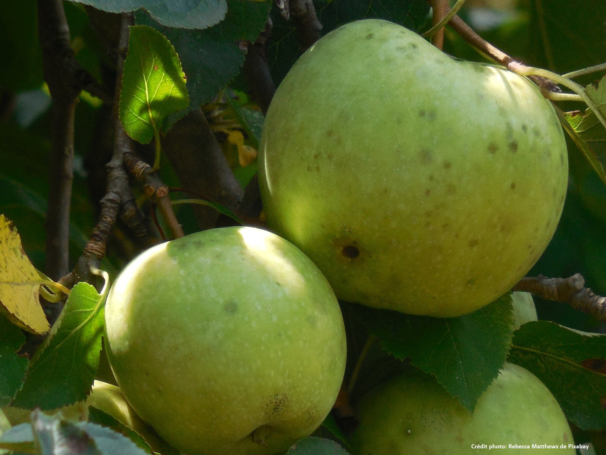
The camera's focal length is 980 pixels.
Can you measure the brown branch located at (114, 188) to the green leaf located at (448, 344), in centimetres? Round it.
10 cm
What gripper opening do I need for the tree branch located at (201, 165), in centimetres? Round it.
2 cm
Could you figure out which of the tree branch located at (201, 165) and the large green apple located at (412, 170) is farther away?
The tree branch
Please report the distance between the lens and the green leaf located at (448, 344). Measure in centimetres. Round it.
27 cm
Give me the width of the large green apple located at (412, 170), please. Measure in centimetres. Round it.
8 cm
